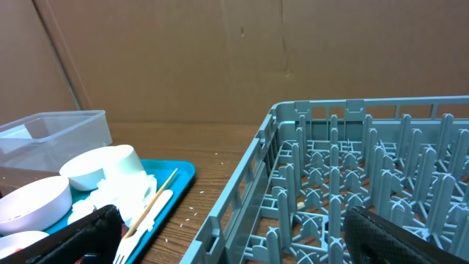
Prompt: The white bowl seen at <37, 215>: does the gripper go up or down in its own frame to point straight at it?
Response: down

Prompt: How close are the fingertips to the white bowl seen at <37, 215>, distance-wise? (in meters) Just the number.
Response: 0.409

